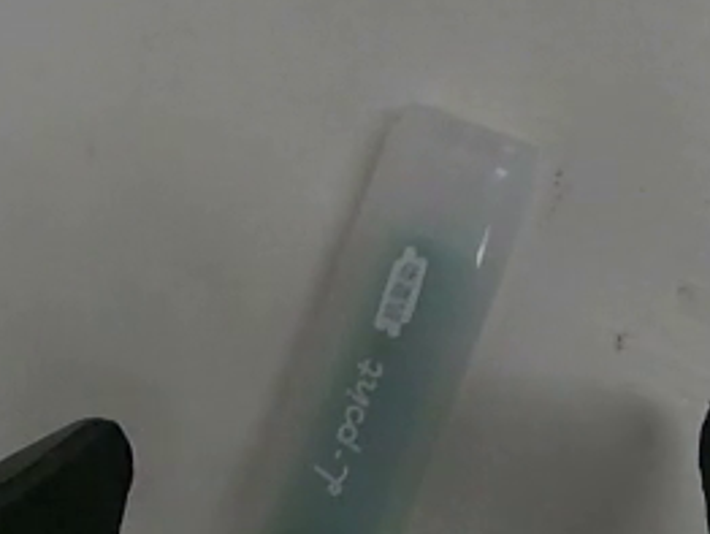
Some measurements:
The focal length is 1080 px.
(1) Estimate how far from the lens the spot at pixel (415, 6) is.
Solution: 16.8 centimetres, roughly.
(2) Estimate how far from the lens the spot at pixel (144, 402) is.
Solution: 17.9 centimetres, roughly.
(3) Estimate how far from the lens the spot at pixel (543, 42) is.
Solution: 16.4 centimetres, roughly.
